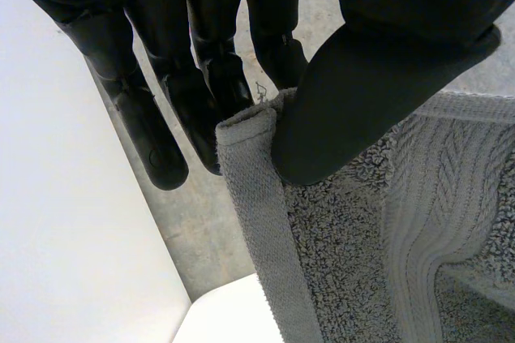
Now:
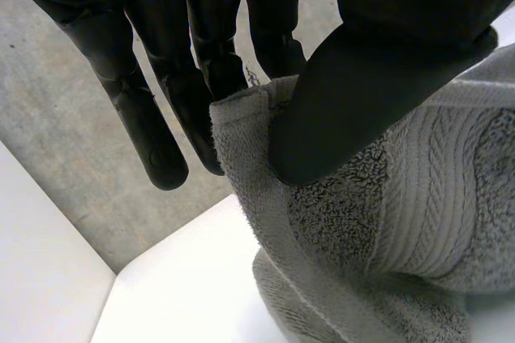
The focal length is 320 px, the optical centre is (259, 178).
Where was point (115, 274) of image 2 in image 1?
[191, 301]
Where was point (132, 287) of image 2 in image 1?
[206, 323]
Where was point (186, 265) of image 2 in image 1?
[269, 318]
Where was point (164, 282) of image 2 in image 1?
[241, 331]
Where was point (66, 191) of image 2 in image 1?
[165, 207]
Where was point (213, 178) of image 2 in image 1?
hidden
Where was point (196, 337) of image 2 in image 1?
out of view
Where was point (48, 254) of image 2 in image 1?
[137, 268]
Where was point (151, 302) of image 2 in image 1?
out of view
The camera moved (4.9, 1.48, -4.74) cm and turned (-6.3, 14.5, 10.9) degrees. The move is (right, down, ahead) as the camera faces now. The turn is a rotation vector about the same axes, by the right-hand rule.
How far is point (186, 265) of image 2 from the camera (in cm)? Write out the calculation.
Match in image 1: (269, 318)
Lens distortion: small
Without the rotation = (269, 318) rotated by (6.3, -14.5, -10.9) degrees = (211, 283)
Shift in x = 211 - 186 = 25 px
Pixels from centre = 211 - 259 = -48 px
Depth = (focal length * move right - pixels from centre * move ahead) / shift = (320 * 4.9 - (-48) * (-4.74)) / 25 = (1568 - 227.52) / 25 = 1340.48 / 25 = 53.6 cm
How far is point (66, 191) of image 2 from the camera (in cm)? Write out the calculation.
Match in image 1: (165, 207)
Lens distortion: small
Without the rotation = (165, 207) rotated by (6.3, -14.5, -10.9) degrees = (74, 200)
Shift in y = 200 - 191 = 9 px, too small to triangulate
Depth by eye ~ 64.9 cm
